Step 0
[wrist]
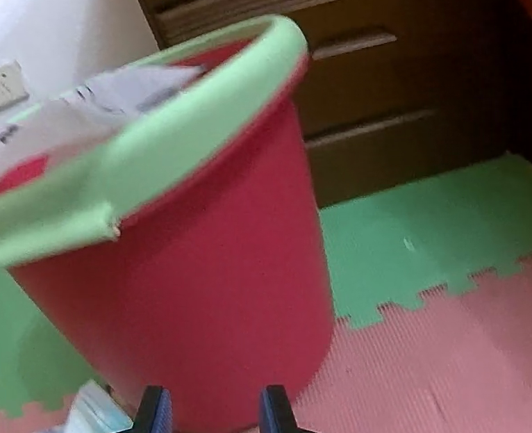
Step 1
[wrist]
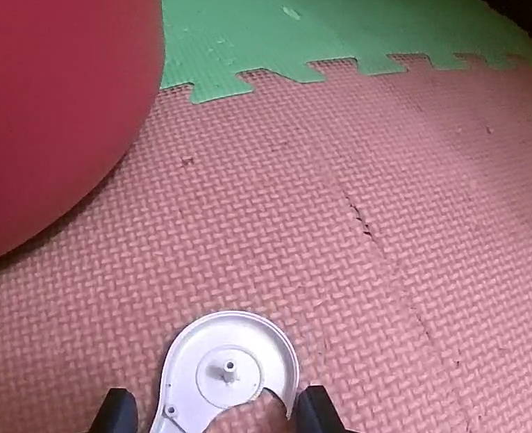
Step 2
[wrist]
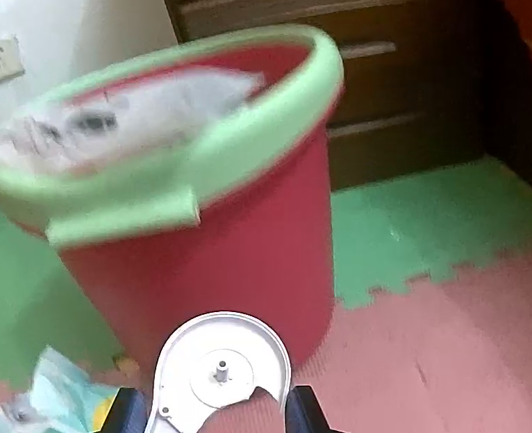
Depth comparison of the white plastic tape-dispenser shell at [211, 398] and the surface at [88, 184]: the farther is the surface at [88, 184].
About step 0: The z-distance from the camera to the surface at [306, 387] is 33.0 cm.
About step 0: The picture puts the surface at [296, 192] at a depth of 24.4 cm.
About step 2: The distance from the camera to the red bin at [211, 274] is 24.0 cm.
